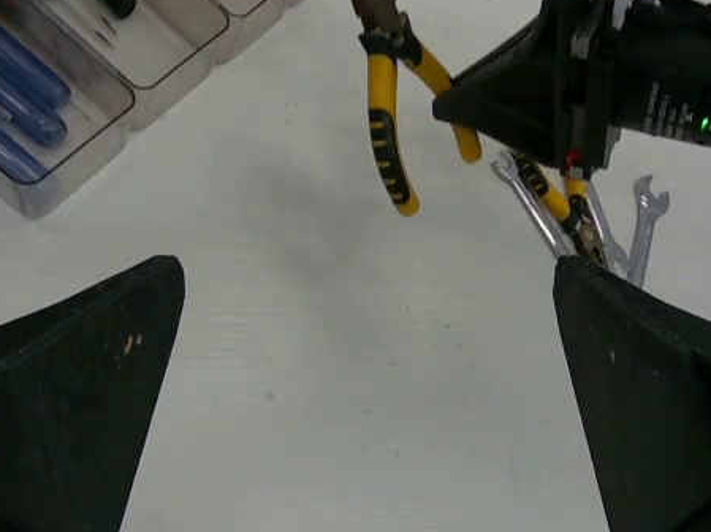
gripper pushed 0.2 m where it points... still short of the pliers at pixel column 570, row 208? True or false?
True.
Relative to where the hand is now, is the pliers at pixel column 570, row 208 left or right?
I'm going with right.
